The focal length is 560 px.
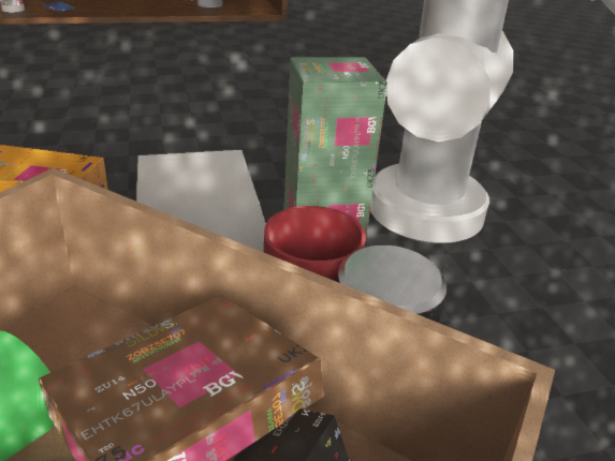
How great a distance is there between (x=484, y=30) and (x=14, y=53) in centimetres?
96.4

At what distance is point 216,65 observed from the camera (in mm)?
1087

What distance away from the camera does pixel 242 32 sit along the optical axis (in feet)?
4.286

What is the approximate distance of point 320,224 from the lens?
18.74 inches

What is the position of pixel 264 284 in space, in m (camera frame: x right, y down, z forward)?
(-0.030, 0.037, 0.384)

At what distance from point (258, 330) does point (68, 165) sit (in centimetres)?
33.8

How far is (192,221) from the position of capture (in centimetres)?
57.8

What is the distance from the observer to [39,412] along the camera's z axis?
1.150ft

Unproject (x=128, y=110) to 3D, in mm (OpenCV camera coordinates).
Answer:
(-286, -191, 875)

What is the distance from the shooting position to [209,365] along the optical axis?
1.030 feet

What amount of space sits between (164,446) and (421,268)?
0.210 metres

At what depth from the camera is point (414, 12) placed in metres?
1.587

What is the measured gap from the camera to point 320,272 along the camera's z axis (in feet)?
1.343

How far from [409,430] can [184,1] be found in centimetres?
141.1

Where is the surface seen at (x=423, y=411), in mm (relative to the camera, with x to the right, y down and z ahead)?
(73, 114, 364)

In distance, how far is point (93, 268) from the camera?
1.600 feet

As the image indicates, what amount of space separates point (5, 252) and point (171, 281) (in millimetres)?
135
